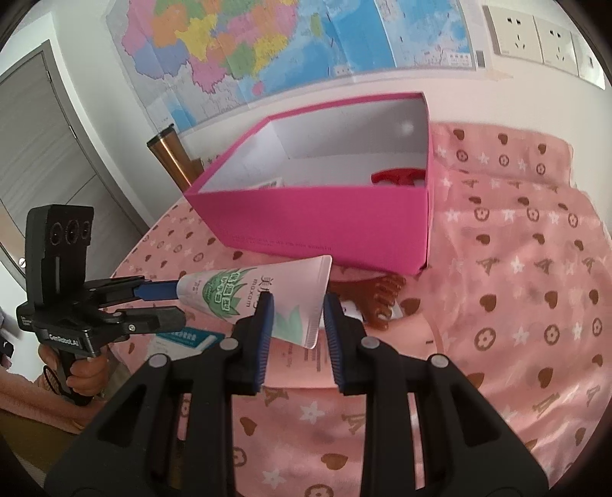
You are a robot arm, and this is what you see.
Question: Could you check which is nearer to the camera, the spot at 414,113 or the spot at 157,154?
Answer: Pretty sure it's the spot at 414,113.

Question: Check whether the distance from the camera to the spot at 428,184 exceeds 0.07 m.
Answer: Yes

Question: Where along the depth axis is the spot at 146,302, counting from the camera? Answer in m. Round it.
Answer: The depth is 0.32 m.

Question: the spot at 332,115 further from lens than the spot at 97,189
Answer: No

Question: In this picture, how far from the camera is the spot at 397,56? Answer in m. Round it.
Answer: Maybe 0.25 m.

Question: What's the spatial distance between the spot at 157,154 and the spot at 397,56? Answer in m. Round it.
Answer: Roughly 0.55 m.

